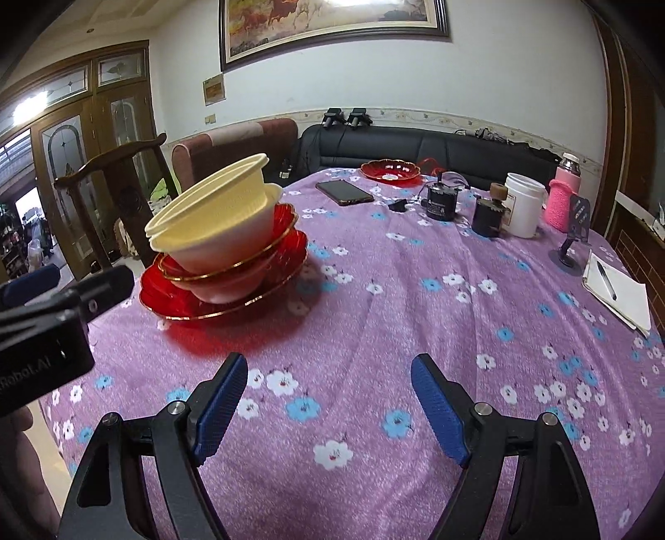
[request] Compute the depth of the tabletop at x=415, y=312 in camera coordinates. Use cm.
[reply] It's about 24.8 cm away.
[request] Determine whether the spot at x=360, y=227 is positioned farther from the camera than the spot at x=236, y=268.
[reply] yes
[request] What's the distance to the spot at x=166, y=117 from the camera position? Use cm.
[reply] Depth: 209.0 cm.
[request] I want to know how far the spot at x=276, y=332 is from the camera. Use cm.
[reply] 23.5 cm from the camera.
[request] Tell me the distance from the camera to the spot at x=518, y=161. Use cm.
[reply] Roughly 100.9 cm from the viewpoint.
